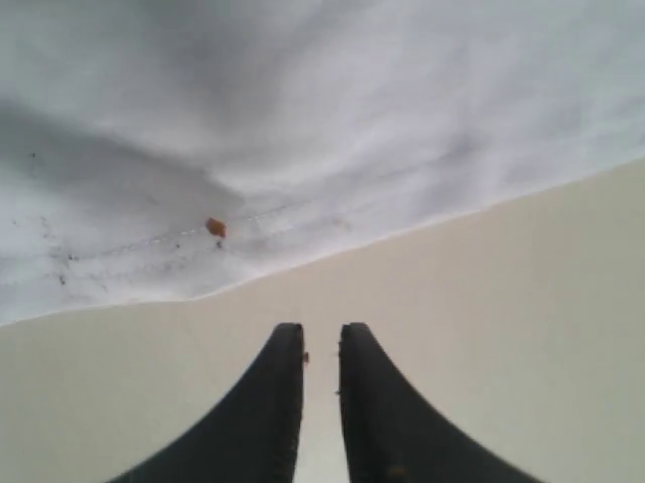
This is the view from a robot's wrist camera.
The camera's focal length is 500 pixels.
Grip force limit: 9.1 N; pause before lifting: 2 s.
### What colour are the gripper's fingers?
Dark grey or black

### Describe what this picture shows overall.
A piece of pale fabric with a stitched edge lies across a plain, light surface, with some dark specks and a small brownish spot on the fabric. Two dark gripper fingers reach in from the bottom of the view.

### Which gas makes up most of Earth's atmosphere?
Nitrogen

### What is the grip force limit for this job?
9.1 N

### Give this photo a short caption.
Gripper near the edge of a stained cloth

### I want to know how far point 67,251 is from the camera. Tell me briefly.
Depth: 15.4cm.

